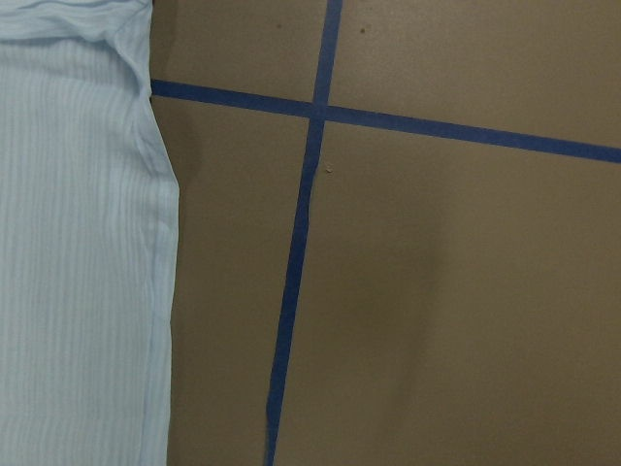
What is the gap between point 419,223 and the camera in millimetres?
289

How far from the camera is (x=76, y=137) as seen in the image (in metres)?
0.280

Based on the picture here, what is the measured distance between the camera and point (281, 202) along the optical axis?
0.287 meters

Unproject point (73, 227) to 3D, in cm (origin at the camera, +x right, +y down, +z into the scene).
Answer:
(-14.9, -0.2, 28.0)

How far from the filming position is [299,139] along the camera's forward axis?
0.946 ft

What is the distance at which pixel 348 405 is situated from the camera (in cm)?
28.3

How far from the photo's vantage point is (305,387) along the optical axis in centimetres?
28.2

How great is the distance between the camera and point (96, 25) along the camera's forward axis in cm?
27.2

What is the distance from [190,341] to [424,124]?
203mm

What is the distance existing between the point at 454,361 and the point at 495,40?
0.693 ft

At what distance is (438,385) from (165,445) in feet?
0.570

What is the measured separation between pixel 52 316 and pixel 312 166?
0.187 meters

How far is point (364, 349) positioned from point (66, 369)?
7.29 inches

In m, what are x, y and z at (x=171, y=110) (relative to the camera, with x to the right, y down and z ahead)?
(-0.090, -0.077, 0.286)

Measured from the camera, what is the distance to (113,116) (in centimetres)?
27.8

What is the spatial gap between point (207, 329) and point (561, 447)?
239mm

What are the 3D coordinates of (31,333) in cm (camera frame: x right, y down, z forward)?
(-17.3, 6.3, 27.7)

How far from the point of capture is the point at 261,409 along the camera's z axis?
281 millimetres
